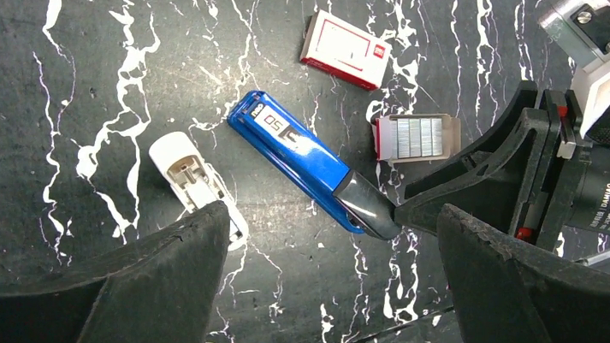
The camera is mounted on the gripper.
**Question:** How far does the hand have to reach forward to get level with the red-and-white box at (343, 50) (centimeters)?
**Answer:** Close to 17.2 centimeters.

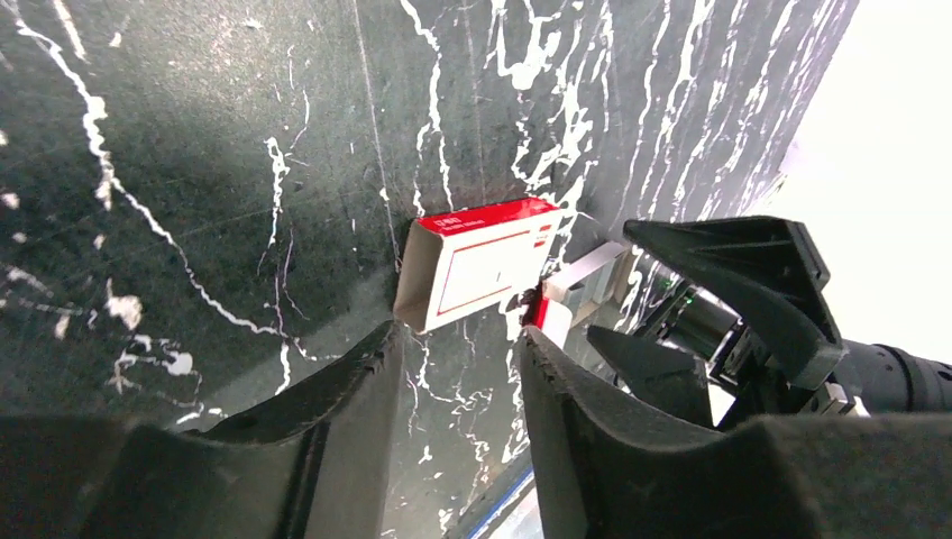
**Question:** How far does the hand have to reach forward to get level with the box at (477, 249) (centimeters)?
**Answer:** Close to 2.8 centimeters.

